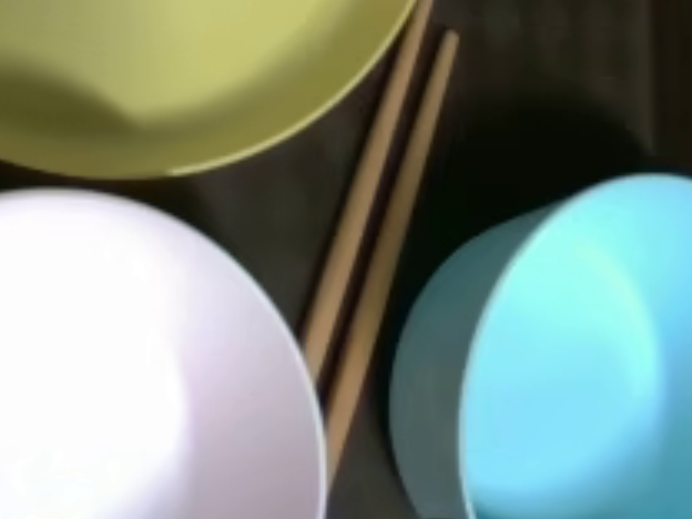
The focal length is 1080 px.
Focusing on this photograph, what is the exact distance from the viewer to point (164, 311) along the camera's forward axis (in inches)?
9.45

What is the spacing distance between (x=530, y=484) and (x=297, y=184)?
0.110 m

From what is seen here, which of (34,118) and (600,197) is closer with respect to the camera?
(34,118)

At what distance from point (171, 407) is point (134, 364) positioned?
0.54 inches

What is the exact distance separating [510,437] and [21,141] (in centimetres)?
16.3

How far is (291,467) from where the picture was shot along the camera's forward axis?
0.779ft

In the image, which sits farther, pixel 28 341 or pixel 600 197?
pixel 600 197

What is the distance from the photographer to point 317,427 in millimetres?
233

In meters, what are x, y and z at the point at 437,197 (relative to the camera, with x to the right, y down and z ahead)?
(0.024, -0.017, 0.309)

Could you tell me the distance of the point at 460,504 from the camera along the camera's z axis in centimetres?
25.7

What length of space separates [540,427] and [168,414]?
119mm

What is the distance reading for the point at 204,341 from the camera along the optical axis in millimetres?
240

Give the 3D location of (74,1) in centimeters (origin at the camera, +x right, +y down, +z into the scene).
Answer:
(-6.4, -6.2, 24.9)

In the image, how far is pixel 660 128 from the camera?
354 mm

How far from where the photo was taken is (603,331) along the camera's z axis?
336mm

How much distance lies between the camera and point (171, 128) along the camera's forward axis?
0.257 meters

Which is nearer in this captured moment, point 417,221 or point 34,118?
point 34,118

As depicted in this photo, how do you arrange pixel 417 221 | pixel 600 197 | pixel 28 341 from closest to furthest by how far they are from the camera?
pixel 28 341, pixel 600 197, pixel 417 221

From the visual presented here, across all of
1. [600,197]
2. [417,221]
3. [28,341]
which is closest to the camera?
[28,341]

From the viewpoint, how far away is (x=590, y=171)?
0.339 meters

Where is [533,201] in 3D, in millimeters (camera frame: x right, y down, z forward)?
(52, -17, 328)

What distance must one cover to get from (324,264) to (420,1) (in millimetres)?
77

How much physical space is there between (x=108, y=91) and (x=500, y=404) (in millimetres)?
142
